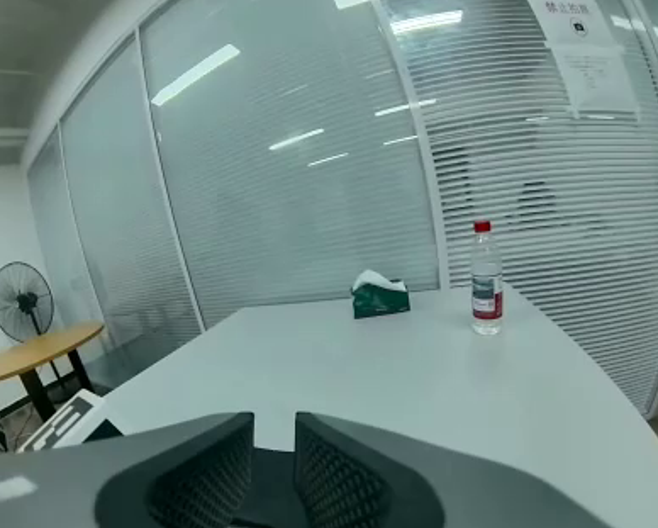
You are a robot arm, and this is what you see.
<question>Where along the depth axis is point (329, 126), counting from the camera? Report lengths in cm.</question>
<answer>81.4</answer>
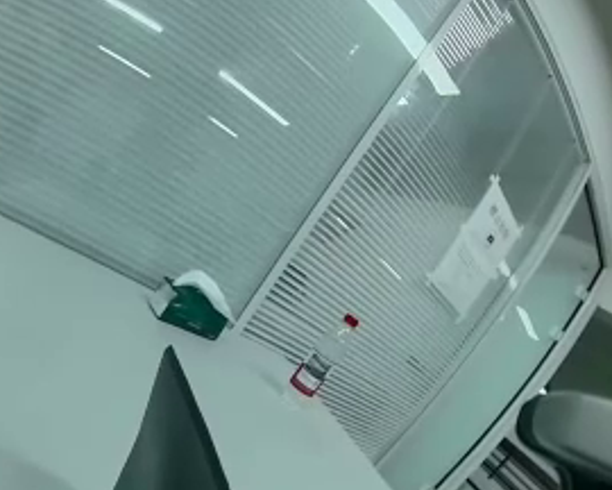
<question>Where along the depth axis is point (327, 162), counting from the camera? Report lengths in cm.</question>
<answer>96.2</answer>
